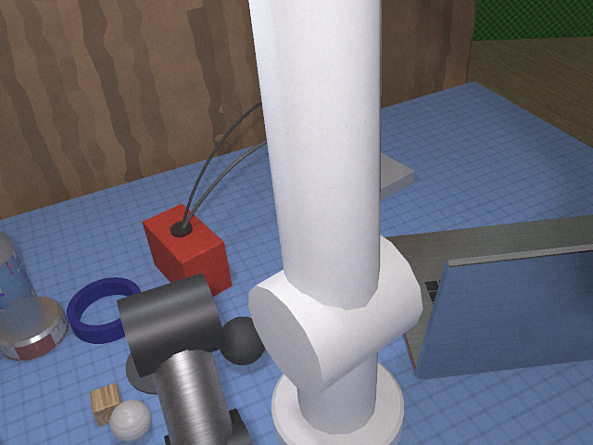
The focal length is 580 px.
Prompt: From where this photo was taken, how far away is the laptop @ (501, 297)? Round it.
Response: Around 0.53 m.

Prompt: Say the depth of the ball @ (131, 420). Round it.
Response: Around 0.60 m.

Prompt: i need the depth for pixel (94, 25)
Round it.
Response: Around 0.89 m.

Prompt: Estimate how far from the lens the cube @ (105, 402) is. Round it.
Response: Around 0.63 m.

